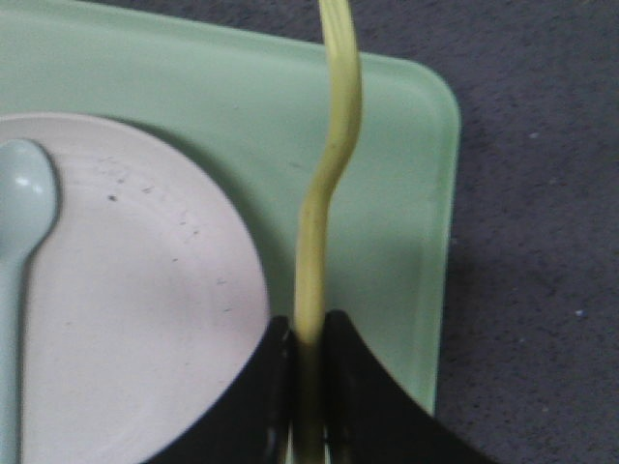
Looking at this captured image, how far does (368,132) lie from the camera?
10.25 inches

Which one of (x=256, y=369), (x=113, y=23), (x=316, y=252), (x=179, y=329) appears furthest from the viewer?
(x=113, y=23)

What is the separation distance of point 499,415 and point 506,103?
6.77 inches

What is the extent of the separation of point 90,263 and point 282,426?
0.607 ft

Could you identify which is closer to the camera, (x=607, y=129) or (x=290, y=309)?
(x=290, y=309)

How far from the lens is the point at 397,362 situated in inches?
9.50

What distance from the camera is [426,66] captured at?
10.85 inches

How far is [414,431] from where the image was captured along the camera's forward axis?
6.7 cm

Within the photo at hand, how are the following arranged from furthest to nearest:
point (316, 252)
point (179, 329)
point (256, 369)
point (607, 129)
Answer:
point (607, 129) → point (179, 329) → point (316, 252) → point (256, 369)

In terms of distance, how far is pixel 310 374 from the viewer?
3.85 inches

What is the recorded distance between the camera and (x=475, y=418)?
0.244 metres

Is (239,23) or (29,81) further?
(239,23)

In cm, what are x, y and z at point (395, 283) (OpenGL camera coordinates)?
(4.6, -3.3, -24.9)

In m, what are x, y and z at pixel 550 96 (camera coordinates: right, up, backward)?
(0.145, 0.074, -0.285)

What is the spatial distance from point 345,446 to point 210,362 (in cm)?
17.1

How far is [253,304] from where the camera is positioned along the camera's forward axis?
8.45 inches

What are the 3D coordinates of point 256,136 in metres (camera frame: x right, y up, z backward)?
(-0.026, 0.044, -0.249)

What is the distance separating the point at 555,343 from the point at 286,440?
23.8 centimetres

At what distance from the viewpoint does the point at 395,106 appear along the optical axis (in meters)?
0.265

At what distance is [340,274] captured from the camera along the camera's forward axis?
0.804 feet

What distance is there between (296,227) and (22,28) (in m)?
0.170

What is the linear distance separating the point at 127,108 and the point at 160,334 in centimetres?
11.3

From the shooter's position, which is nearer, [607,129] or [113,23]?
[113,23]
